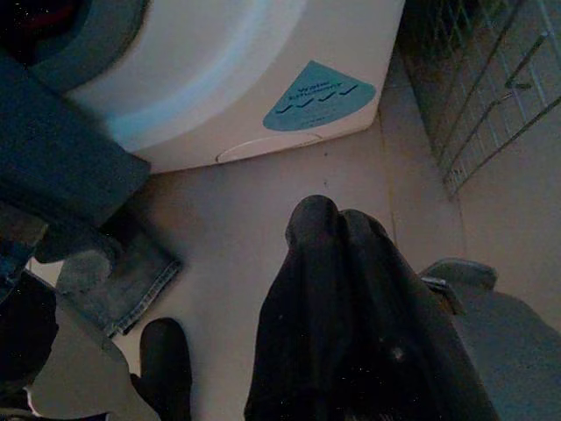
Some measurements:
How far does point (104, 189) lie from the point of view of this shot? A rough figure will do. The depth is 0.32 m.
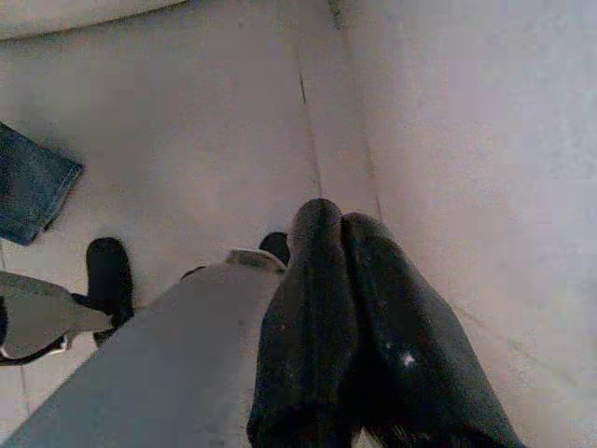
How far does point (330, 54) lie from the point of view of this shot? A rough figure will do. The depth is 0.63 m.
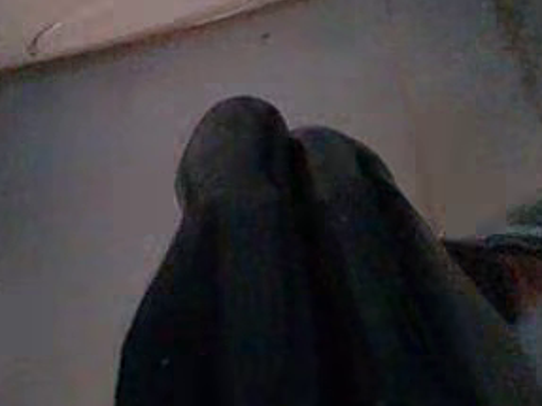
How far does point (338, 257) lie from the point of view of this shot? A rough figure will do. The depth is 0.07 m.
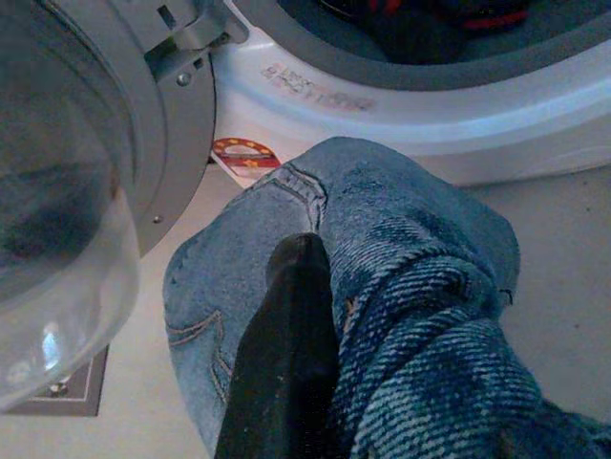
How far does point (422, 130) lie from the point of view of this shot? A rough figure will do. The depth is 0.36 m.
